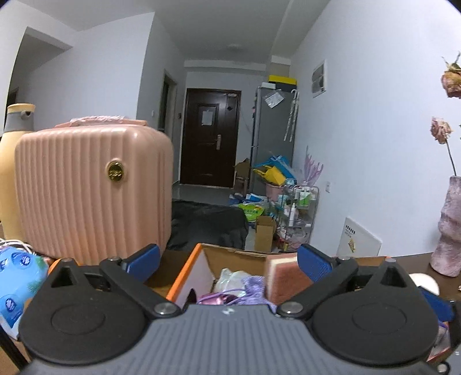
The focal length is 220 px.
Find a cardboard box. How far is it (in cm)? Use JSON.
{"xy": [266, 226], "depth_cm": 200.1}
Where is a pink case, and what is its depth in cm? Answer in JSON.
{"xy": [87, 216], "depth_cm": 26.3}
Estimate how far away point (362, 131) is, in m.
1.147
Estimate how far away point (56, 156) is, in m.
0.241
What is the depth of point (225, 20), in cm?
225.6
